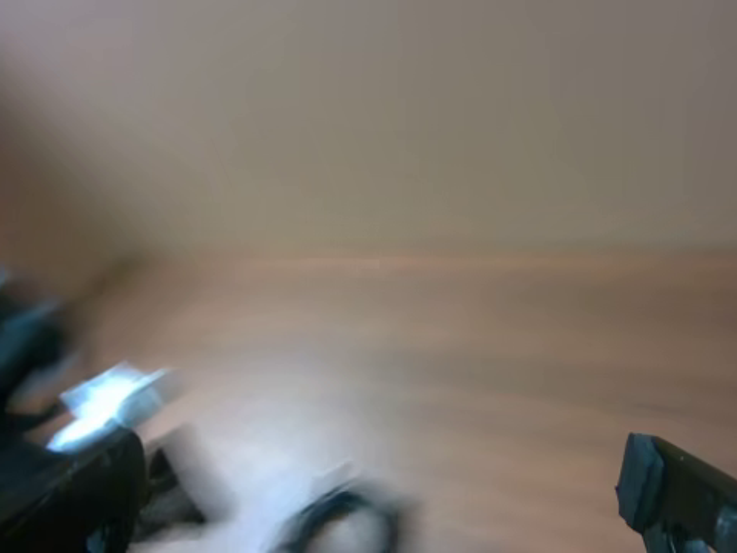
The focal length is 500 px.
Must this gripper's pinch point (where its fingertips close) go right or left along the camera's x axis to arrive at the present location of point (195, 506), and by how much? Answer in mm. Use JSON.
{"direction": "left", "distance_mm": 127}

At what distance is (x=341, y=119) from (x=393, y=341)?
29.8 cm

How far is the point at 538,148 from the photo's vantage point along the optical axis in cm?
57.3

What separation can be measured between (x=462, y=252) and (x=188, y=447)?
0.448 meters

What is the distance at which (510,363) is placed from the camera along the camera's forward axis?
551 millimetres

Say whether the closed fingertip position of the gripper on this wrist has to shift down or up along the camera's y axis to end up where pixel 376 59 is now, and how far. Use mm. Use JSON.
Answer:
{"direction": "up", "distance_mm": 287}

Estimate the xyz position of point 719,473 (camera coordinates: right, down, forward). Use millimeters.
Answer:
(53, 30, 73)

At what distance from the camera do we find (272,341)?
718 millimetres

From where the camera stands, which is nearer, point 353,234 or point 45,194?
point 353,234

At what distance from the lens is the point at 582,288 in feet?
1.959

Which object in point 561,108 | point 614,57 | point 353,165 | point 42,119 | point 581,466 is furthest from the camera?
point 42,119

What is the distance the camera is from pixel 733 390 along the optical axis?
441mm

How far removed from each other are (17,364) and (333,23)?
46.3 centimetres

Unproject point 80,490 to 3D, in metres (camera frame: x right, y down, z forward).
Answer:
(-0.043, 0.032, 0.077)

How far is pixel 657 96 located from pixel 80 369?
2.941ft

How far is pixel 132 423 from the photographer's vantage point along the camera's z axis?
1.352 ft

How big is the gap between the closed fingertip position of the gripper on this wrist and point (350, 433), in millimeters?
480

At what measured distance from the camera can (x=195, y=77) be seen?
701 millimetres

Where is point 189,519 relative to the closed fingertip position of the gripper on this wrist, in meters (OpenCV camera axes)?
(-0.128, 0.134, 0.255)

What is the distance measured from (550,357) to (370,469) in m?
0.228

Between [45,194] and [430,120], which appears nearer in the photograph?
[430,120]

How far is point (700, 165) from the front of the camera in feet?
1.676

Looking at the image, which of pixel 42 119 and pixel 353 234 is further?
pixel 42 119

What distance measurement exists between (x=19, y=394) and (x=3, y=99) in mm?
812

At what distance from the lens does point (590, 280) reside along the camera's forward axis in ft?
1.978

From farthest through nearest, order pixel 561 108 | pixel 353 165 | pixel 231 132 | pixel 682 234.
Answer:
pixel 231 132, pixel 353 165, pixel 682 234, pixel 561 108

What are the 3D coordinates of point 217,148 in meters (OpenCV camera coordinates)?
(-0.233, -0.199, 0.781)
